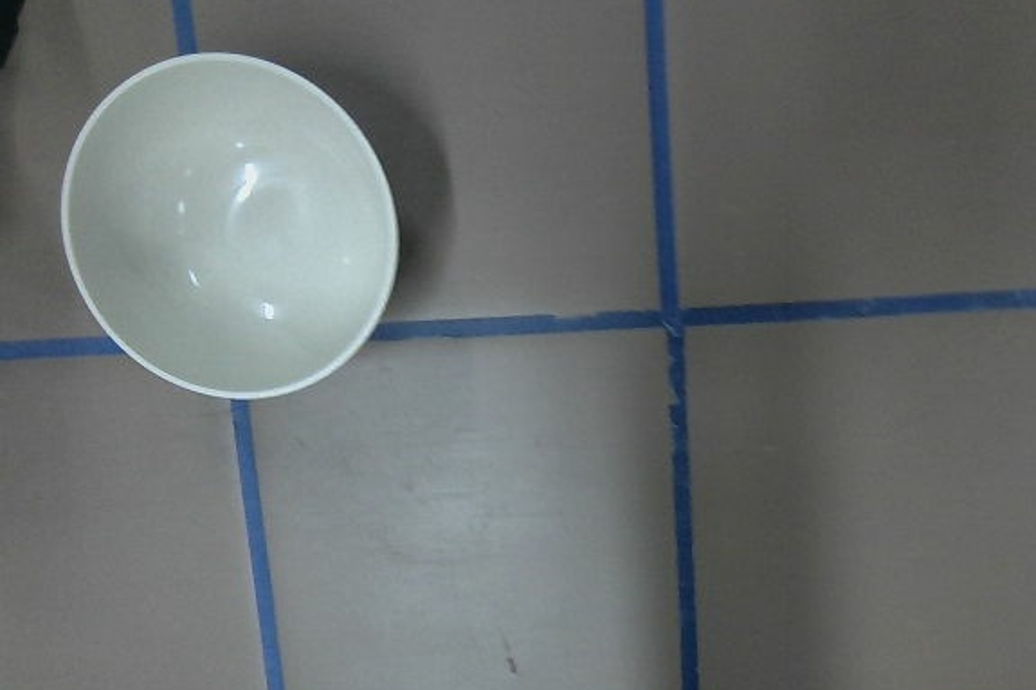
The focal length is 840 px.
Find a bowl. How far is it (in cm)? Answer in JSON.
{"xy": [231, 224], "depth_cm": 44.1}
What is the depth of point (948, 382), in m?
0.457
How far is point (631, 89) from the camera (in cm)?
42.8
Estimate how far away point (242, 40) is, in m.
0.428
